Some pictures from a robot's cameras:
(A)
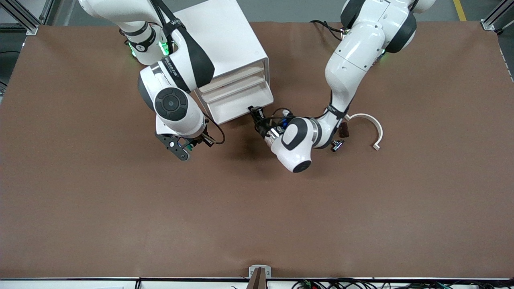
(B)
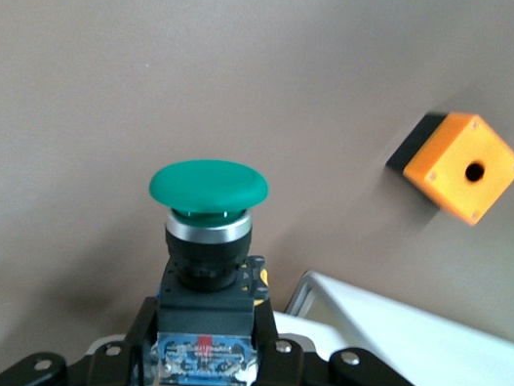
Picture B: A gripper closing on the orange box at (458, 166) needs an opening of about 10 centimetres.
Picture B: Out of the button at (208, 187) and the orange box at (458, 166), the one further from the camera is the orange box.
